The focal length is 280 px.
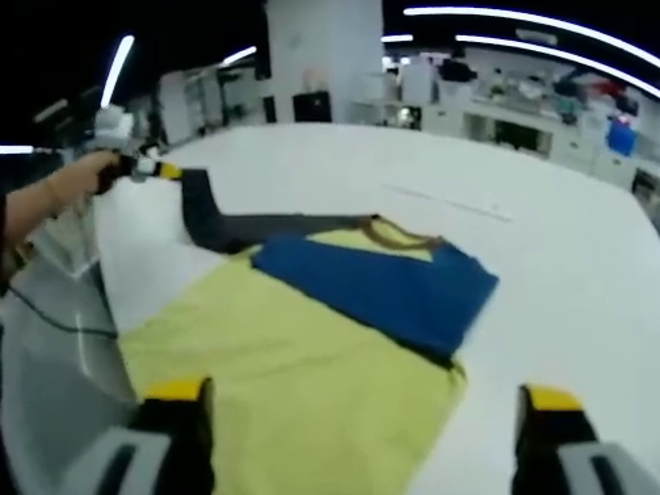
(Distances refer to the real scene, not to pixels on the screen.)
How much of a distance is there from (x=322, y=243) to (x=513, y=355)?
11.76 inches

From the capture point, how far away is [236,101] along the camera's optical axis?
520.2 cm

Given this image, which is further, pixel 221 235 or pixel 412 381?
pixel 221 235

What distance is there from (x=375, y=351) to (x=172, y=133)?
20.166 ft

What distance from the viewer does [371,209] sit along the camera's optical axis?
1.663 feet

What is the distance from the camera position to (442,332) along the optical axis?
0.828 ft

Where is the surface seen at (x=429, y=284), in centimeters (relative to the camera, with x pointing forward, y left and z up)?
(31.6, -12.0, -4.4)

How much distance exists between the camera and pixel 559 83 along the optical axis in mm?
3427

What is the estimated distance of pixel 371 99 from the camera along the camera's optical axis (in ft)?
8.196

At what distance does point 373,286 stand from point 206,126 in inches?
245.31

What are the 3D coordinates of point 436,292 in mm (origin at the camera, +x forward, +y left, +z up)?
(303, -123, -52)

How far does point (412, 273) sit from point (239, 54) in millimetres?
6248

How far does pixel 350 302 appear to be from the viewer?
311 mm

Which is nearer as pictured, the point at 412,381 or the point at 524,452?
the point at 524,452

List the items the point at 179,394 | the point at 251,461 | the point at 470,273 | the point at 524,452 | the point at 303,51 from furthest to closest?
1. the point at 303,51
2. the point at 470,273
3. the point at 251,461
4. the point at 179,394
5. the point at 524,452

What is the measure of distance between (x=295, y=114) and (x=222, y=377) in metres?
2.923

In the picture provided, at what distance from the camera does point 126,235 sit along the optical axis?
0.561m

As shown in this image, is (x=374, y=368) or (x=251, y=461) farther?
(x=374, y=368)

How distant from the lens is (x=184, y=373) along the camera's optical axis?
0.248 meters

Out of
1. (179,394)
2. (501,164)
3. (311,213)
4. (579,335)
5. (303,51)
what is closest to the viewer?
(179,394)

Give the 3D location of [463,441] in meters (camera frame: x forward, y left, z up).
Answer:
(0.162, -0.103, -0.157)

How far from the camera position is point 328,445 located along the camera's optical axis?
18.0 centimetres

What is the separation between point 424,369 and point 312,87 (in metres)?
3.020
